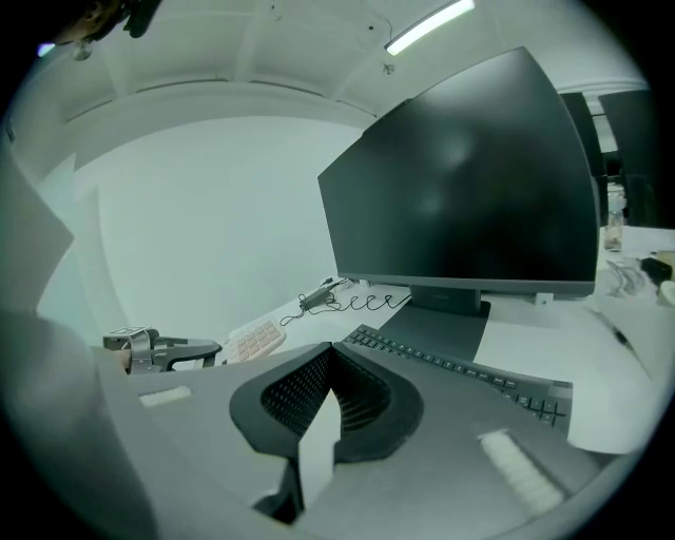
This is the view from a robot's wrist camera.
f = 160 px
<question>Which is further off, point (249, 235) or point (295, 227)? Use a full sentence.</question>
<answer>For point (249, 235) versus point (295, 227), the deeper object is point (295, 227).</answer>
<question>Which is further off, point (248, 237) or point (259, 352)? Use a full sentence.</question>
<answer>For point (248, 237) versus point (259, 352), the deeper object is point (248, 237).</answer>
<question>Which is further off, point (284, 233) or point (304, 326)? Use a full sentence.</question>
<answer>For point (284, 233) versus point (304, 326), the deeper object is point (284, 233).</answer>
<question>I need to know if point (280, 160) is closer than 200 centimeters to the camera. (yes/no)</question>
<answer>yes</answer>
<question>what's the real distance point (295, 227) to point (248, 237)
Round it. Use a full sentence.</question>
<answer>The segment joining point (295, 227) and point (248, 237) has a length of 41 centimeters.</answer>
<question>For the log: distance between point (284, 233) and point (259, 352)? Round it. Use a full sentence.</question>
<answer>The straight-line distance between point (284, 233) and point (259, 352) is 122 centimeters.</answer>
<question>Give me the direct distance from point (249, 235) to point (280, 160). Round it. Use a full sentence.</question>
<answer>Point (280, 160) lies at a distance from point (249, 235) of about 77 centimeters.</answer>
